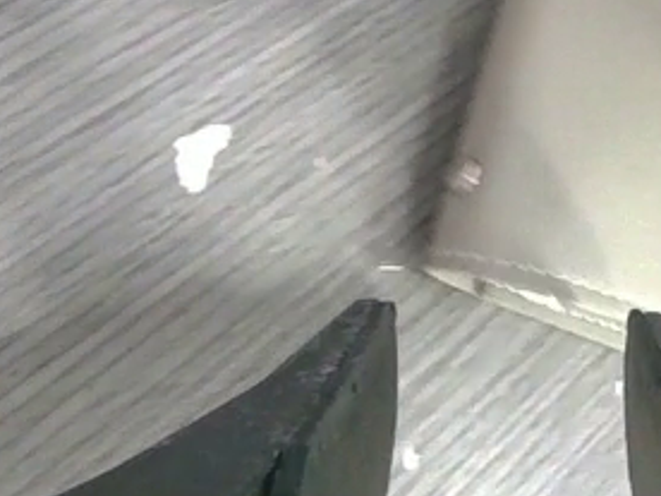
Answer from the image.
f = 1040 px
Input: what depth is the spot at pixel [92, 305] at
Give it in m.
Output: 0.152 meters
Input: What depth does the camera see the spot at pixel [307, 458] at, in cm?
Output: 9.1 centimeters
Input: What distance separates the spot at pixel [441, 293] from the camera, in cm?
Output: 18.0 centimeters
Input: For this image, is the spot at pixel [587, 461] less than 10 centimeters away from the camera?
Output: Nope
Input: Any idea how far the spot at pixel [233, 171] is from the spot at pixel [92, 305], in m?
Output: 0.028 meters
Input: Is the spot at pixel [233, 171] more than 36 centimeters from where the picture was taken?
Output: Nope
